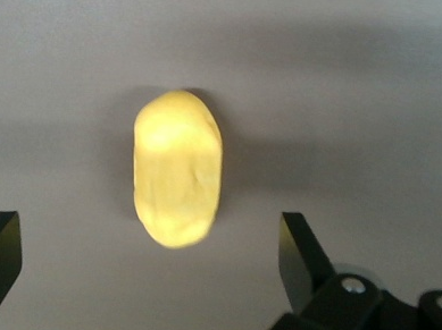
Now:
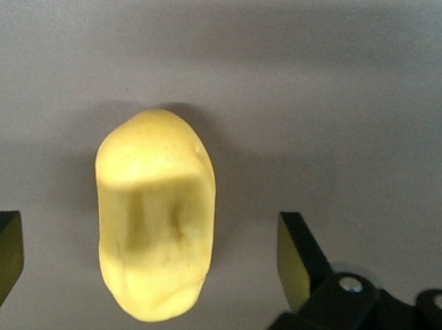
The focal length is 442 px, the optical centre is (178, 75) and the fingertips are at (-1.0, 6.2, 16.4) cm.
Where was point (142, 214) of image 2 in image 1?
[168, 165]
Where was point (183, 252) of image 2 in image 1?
[197, 192]
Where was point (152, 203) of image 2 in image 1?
[178, 156]
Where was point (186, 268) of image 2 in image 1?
[200, 205]
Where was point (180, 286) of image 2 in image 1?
[195, 218]
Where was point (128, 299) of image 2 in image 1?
[157, 227]
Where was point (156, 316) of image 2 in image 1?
[177, 242]
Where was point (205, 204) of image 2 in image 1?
[216, 159]
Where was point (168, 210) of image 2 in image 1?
[187, 163]
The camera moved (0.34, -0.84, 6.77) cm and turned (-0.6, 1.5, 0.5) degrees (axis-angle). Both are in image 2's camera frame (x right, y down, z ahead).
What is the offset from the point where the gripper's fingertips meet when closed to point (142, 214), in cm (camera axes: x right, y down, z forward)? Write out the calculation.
In image 1: (168, 165)
Lens distortion: small
Without the rotation = (168, 165) rotated by (0.6, -1.5, -0.5) degrees = (157, 160)
Parallax in y = 160 - 214 = -54 px
Pixels from centre = 160 - 75 = 85 px
Depth = (focal length * move down - pixels from centre * move ahead) / parallax = (442 * (-0.84) - 85 * 6.77) / (-54) = (-371.28 - 575.45) / (-54) = -946.73 / (-54) = 17.5 cm
Right of the camera = (x - centre x) * depth / focal length = (142 - 178) * 17.5 / 442 = -1.4 cm
Down from the camera = (y - centre y) * depth / focal length = (214 - 75) * 17.5 / 442 = 5.5 cm
From the fingertips = (right, down, depth) - fingertips = (-1.4, 5.5, 17.5) - (-1.0, 6.2, 16.4) = (-0.4, -0.7, 1.1) cm
Between the fingers? maybe
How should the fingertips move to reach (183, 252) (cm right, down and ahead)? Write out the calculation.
In image 1: (197, 192)
Lens distortion: small
Without the rotation = (197, 192) rotated by (0.6, -1.5, -0.5) degrees = (186, 187)
Parallax in y = 187 - 252 = -65 px
Pixels from centre = 187 - 75 = 112 px
Depth = (focal length * move down - pixels from centre * move ahead) / parallax = (442 * (-0.84) - 112 * 6.77) / (-65) = (-371.28 - 758.24) / (-65) = -1129.52 / (-65) = 17.4 cm
Right of the camera = (x - centre x) * depth / focal length = (183 - 178) * 17.4 / 442 = 0.2 cm
Down from the camera = (y - centre y) * depth / focal length = (252 - 75) * 17.4 / 442 = 7.0 cm
From the fingertips = (right, down, depth) - fingertips = (0.2, 7.0, 17.4) - (-1.0, 6.2, 16.4) = (1.2, 0.8, 1.0) cm
Between the fingers? maybe
